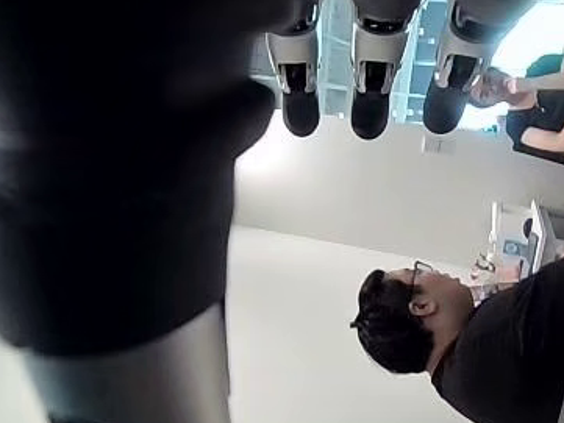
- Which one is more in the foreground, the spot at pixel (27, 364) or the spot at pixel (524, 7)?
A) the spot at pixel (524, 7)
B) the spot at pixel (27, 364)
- B
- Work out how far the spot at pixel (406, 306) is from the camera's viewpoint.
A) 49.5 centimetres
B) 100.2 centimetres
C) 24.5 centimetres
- B
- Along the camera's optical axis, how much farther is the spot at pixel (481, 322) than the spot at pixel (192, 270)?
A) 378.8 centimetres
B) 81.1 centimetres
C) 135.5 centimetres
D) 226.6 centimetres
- B
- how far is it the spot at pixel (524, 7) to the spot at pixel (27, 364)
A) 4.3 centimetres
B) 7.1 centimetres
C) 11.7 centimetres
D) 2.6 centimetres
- C
